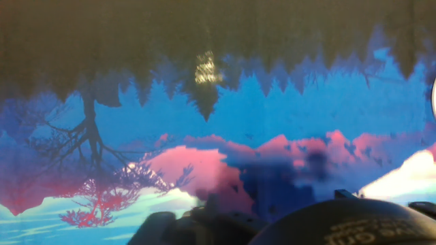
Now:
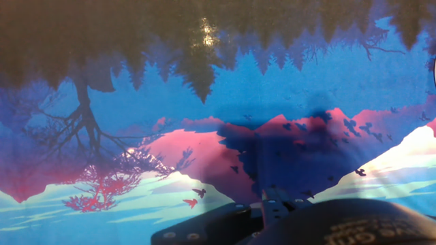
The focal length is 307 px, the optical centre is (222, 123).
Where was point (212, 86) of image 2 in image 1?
[216, 105]
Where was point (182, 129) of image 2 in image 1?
[184, 146]
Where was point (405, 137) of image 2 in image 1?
[404, 162]
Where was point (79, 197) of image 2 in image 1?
[76, 212]
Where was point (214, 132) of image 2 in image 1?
[216, 150]
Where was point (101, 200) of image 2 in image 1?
[99, 215]
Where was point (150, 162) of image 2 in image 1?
[150, 178]
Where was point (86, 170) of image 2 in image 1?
[85, 184]
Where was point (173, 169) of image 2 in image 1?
[172, 185]
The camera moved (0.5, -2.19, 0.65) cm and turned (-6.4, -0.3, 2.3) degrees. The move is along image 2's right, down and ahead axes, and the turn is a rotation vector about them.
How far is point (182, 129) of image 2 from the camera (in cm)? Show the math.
Match in image 1: (184, 146)
Lens distortion: small
Corrected for the turn = (184, 146) rotated by (6.4, 0.3, -2.3) degrees = (186, 113)
Disparity in y = 113 − 129 = -16 px
Pixels from centre = 113 − 123 = -10 px
Depth = (focal length × move down − pixels from centre × move ahead) ÷ disparity = (307 × (-2.19) − (-10) × 0.65) ÷ (-16) = (-672.33 − (-6.5)) ÷ (-16) = -665.83 ÷ (-16) = 41.6 cm
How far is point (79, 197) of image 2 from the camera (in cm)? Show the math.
Match in image 1: (76, 212)
Lens distortion: small
Corrected for the turn = (76, 212) rotated by (6.4, 0.3, -2.3) degrees = (85, 181)
Disparity in y = 181 − 197 = -16 px
Pixels from centre = 181 − 123 = 58 px
Depth = (focal length × move down − pixels from centre × move ahead) ÷ disparity = (307 × (-2.19) − 58 × 0.65) ÷ (-16) = (-672.33 − 37.7) ÷ (-16) = -710.03 ÷ (-16) = 44.4 cm
